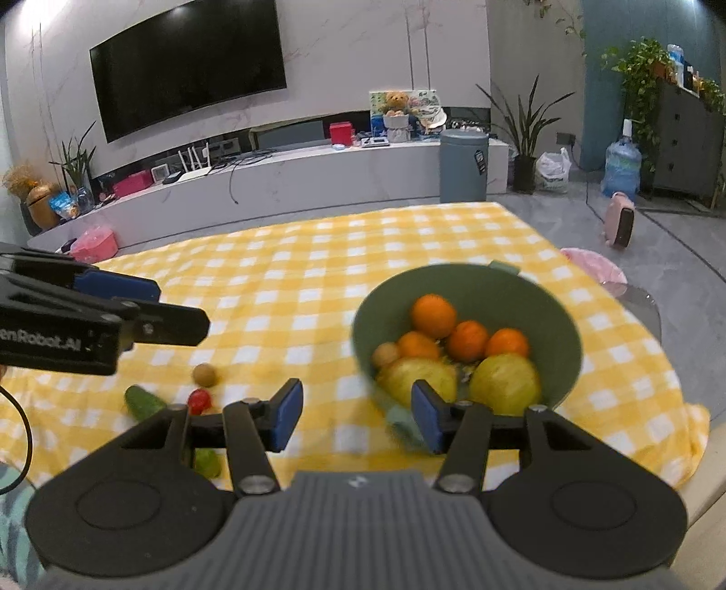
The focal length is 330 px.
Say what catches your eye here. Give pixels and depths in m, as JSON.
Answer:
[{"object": "green bowl", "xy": [499, 284], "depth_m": 0.330}, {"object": "red tomato", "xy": [200, 400], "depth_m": 0.308}, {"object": "pink stool", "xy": [595, 268], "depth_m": 0.793}, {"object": "small brown fruit", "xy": [386, 355], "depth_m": 0.306}, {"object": "cucumber", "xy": [143, 403], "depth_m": 0.288}]

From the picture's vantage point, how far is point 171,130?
168.2 centimetres

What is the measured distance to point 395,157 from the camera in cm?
168.3

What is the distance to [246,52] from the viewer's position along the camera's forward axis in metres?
1.398

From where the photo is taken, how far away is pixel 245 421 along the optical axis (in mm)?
86

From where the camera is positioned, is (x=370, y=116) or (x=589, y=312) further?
(x=370, y=116)

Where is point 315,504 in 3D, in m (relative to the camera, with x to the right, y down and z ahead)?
(-0.007, 0.033, 0.048)

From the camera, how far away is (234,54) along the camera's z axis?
1393 millimetres

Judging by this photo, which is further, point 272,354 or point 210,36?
point 210,36

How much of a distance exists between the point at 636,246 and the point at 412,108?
4.708 feet

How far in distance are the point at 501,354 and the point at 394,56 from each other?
76.01 inches

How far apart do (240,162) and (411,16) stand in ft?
4.317

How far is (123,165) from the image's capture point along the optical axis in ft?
5.810

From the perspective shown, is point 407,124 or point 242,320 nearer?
point 242,320

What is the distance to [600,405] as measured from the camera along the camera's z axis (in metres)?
0.261

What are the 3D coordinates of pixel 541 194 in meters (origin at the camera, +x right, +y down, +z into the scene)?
(1.154, -0.684, 1.824)

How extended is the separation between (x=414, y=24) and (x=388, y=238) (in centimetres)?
171.8

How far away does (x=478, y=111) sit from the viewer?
5.791ft
